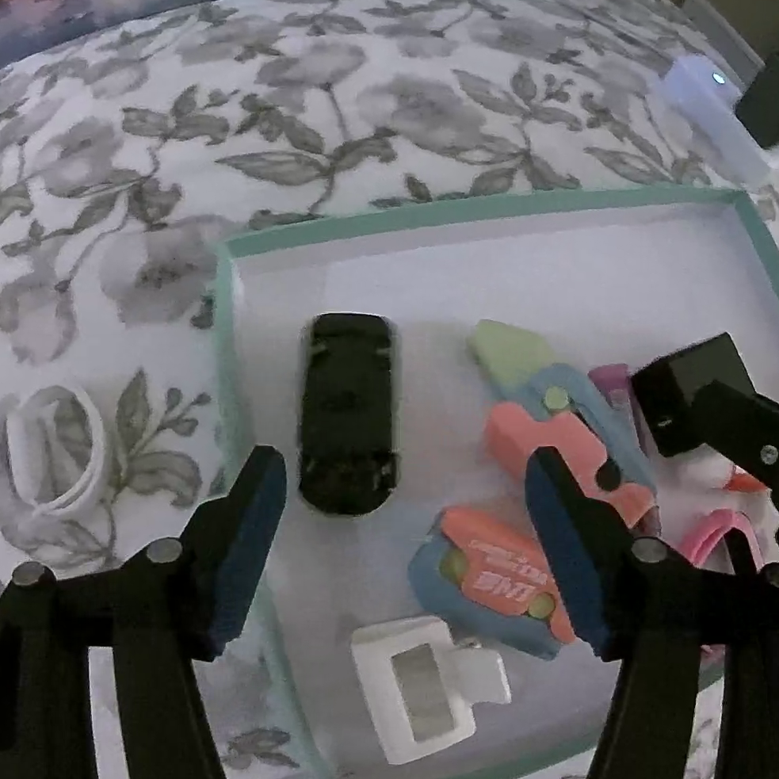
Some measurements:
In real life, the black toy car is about 2.9 inches long.
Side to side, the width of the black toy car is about 1.3 inches.
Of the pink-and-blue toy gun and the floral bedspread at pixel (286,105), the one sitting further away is the floral bedspread.
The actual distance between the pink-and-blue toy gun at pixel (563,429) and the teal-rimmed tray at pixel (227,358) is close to 5.1 inches.
